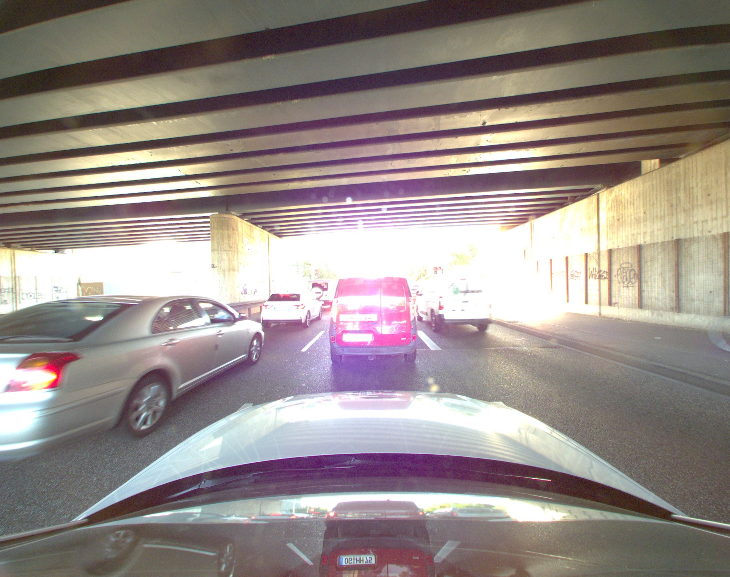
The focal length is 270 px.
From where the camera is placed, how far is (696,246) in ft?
23.4

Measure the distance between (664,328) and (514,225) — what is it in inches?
500

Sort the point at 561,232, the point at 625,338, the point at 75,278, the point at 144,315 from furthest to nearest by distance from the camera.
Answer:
the point at 75,278 > the point at 561,232 > the point at 625,338 > the point at 144,315

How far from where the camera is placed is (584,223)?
35.7 ft

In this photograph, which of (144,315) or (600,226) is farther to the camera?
(600,226)

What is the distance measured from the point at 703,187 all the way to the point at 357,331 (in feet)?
31.3

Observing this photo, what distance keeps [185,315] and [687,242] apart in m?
11.7

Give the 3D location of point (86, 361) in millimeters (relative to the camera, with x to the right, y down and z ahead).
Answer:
(-2398, 620, 2310)

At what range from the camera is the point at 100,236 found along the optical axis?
58.4ft

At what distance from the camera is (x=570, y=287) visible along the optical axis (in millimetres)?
11754

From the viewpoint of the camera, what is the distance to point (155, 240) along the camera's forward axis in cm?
2065

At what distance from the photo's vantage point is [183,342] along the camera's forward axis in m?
3.39

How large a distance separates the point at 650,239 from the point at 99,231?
26.3m

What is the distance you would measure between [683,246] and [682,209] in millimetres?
999

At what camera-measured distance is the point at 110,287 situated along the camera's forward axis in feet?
90.6

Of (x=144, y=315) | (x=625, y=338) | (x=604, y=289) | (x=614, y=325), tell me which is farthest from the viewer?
(x=604, y=289)

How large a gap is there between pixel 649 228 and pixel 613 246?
4.29ft

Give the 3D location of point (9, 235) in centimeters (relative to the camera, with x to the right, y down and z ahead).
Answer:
(-2349, -328, 1782)

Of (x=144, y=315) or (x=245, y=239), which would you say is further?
(x=245, y=239)

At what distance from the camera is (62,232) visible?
17.2 metres

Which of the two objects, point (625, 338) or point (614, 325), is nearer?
point (625, 338)

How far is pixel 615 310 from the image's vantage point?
9582mm

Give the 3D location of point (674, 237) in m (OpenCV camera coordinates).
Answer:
(8.55, -1.38, 7.68)
